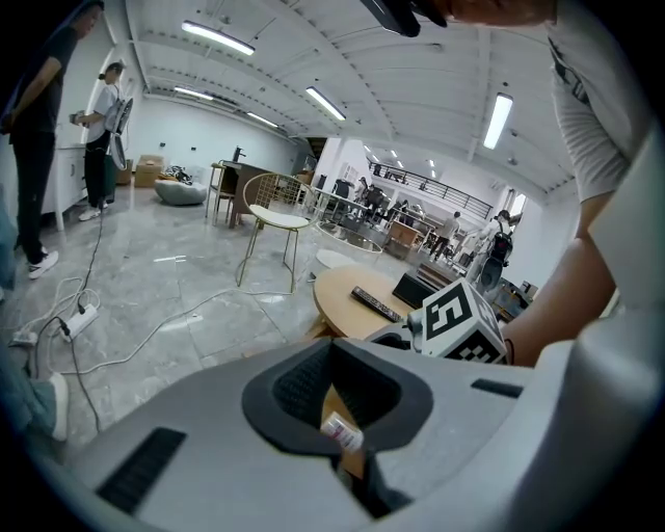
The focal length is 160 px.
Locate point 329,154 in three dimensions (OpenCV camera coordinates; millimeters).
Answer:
(11, -3535, 4685)

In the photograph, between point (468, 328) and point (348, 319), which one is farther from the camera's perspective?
point (348, 319)

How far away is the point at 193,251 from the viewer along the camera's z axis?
3.417 feet

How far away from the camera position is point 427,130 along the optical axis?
248.2 centimetres

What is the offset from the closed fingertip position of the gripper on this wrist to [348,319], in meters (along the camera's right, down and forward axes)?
(0.038, 0.091, 0.253)

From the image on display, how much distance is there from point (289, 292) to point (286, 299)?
9.0cm

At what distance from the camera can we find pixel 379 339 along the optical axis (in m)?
0.225

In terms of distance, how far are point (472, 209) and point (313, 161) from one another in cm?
581.9

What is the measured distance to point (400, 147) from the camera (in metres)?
3.438

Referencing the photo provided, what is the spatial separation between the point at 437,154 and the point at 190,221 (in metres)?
4.745

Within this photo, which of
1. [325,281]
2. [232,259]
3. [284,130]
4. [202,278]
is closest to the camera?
[325,281]

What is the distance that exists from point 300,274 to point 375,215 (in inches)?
146.28

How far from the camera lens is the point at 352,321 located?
36.3 centimetres

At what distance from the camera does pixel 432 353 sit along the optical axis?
0.117m

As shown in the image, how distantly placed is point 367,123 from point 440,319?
4853mm

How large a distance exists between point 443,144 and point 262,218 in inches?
165.35

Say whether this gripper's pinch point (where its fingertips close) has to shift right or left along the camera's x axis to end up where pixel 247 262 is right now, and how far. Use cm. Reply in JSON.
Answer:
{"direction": "left", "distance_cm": 68.9}

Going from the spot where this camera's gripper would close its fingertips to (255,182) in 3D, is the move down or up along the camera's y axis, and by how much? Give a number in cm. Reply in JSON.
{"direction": "up", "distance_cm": 93.2}

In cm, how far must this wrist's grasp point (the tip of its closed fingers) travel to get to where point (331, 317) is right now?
25.4

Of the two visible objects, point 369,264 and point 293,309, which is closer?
point 293,309

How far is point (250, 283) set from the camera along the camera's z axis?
1.022 metres

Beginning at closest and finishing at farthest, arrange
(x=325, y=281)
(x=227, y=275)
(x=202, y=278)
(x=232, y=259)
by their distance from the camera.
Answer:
(x=325, y=281) < (x=202, y=278) < (x=227, y=275) < (x=232, y=259)

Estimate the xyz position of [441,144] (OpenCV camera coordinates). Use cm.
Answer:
(254.4, -262.9, 265.6)

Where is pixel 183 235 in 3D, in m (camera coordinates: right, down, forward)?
(-1.386, -0.232, 1.164)

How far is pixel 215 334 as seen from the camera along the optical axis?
603 mm

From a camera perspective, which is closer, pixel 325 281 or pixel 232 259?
pixel 325 281

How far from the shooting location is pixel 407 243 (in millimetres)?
3328
